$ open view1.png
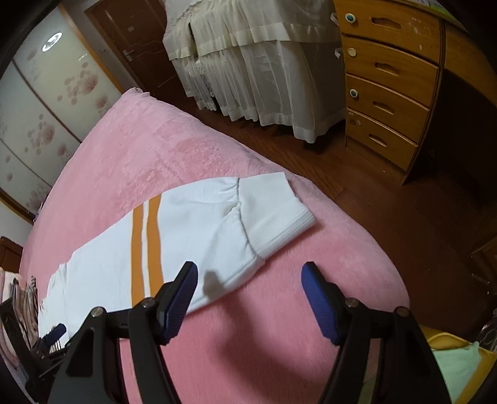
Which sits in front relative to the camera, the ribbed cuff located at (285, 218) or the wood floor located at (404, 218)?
Going with the ribbed cuff.
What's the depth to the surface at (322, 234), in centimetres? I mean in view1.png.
The depth is 12.8 cm.
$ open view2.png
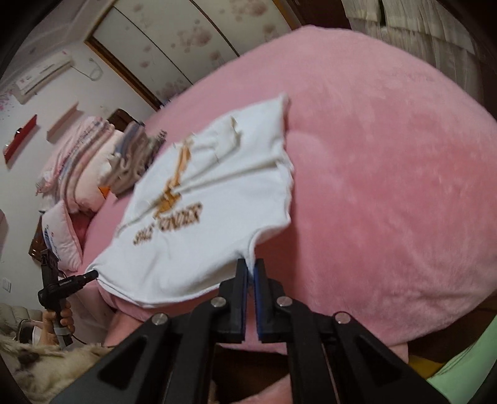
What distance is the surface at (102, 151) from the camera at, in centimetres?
The surface at (102, 151) sits about 88.3 cm away.
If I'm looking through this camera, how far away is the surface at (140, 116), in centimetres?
About 192.3 cm from the camera.
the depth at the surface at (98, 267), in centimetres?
Estimated at 35.1 cm.
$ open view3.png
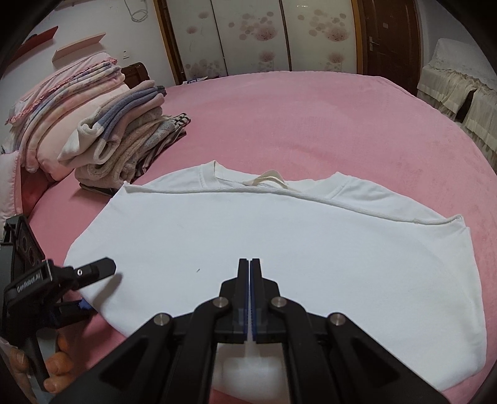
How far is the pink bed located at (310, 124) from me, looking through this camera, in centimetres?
Roughly 33.4 cm from the viewpoint.
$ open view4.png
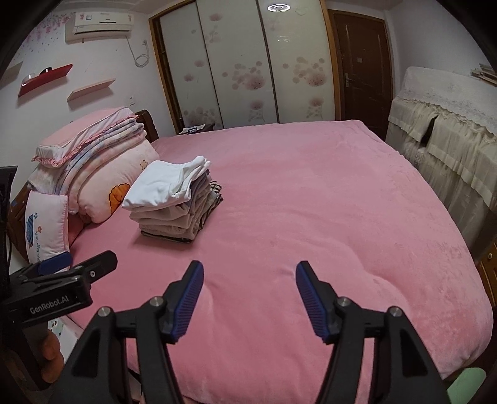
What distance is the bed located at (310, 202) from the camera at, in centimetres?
Looks like 59.4 cm.
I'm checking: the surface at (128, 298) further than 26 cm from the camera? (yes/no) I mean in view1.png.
no
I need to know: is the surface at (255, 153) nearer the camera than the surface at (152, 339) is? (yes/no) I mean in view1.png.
no
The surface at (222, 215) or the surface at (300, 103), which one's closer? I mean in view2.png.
The surface at (222, 215) is nearer.
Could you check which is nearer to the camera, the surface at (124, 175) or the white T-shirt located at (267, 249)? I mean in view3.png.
The white T-shirt located at (267, 249), by the look of it.
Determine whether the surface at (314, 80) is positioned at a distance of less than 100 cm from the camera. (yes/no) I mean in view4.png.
no
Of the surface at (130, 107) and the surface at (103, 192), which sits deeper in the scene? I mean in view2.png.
The farther one is the surface at (130, 107).
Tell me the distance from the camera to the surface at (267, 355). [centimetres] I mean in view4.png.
That's 28.2 cm.
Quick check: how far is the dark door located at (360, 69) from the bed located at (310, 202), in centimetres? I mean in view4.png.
approx 264.5 cm
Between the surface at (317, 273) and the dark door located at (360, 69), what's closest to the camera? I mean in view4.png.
The surface at (317, 273) is nearer.
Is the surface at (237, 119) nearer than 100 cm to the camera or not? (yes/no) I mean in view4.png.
no
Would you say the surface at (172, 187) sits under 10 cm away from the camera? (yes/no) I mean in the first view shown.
no
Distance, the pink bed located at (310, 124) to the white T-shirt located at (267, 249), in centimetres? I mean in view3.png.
Somewhere around 28.7 cm.
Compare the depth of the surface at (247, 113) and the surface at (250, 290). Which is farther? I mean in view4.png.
The surface at (247, 113).
